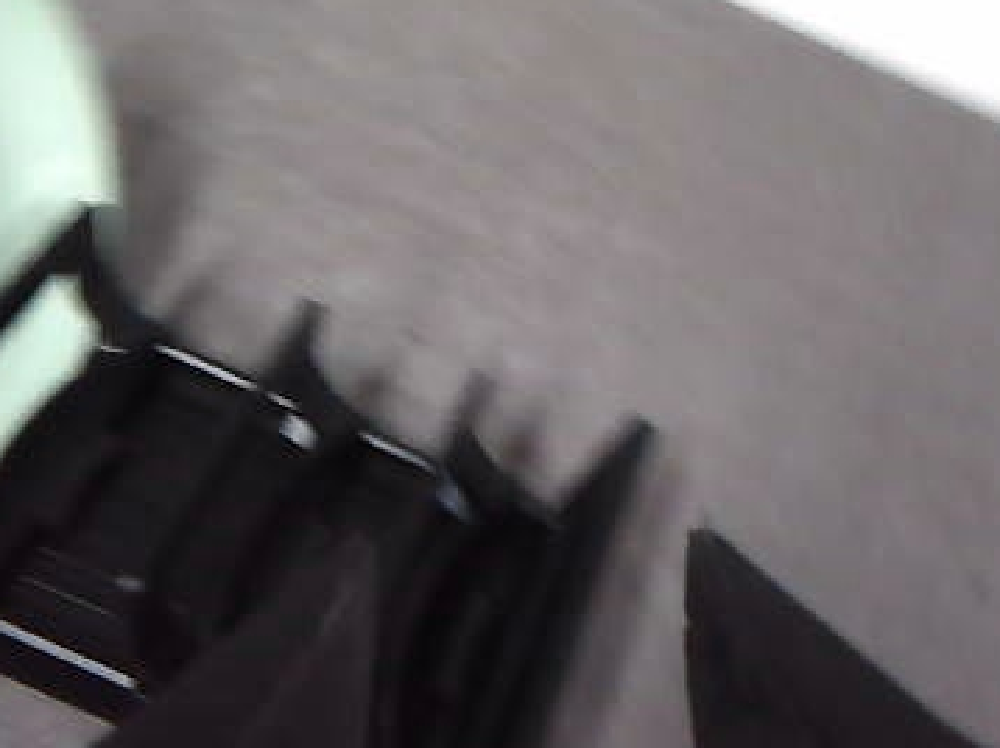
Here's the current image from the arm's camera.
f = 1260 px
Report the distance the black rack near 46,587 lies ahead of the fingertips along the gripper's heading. 8.0 in
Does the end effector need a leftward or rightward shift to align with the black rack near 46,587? left
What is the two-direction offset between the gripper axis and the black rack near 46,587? 5.5 in to the left, 5.7 in down
